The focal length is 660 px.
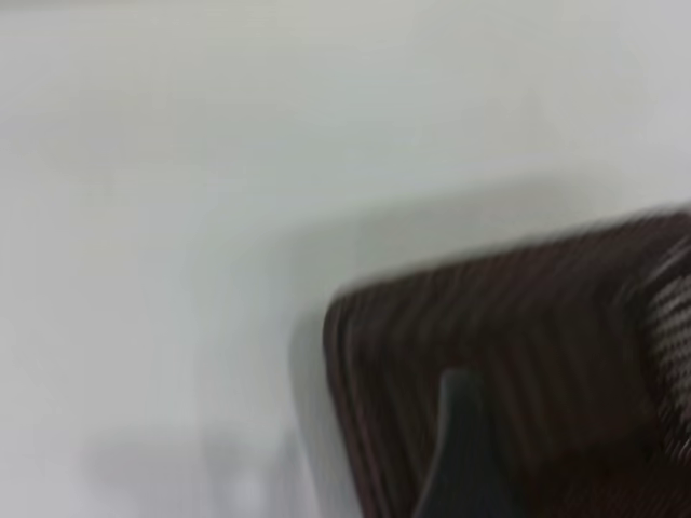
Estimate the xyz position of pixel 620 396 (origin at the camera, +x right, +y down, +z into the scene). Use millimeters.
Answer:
(199, 97, 498)

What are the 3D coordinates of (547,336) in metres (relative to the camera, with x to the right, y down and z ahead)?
(0.145, 0.052, 0.495)

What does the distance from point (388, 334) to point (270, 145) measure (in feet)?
0.552

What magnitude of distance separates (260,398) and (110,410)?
98 mm

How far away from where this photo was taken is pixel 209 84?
0.502 meters

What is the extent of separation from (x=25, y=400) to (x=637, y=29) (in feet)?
1.900

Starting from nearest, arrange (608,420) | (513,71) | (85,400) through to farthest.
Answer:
(85,400) → (608,420) → (513,71)

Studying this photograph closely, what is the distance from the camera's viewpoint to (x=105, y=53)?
0.491 m

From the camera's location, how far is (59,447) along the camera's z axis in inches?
16.88

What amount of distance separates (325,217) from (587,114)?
0.249 m

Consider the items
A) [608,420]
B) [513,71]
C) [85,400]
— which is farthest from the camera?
[513,71]

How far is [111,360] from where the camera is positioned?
44.6cm

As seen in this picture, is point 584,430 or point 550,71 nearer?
point 584,430

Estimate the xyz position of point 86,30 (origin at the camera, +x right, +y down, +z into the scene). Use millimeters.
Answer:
(-196, -174, 492)

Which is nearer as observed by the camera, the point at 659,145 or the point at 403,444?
the point at 403,444

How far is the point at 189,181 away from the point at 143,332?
11.4 centimetres

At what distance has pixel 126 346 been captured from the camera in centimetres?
45.0

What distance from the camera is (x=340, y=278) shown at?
19.29 inches

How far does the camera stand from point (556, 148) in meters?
0.554

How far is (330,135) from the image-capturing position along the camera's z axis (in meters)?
0.514

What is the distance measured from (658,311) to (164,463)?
36.8 cm

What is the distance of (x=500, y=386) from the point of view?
19.06 inches
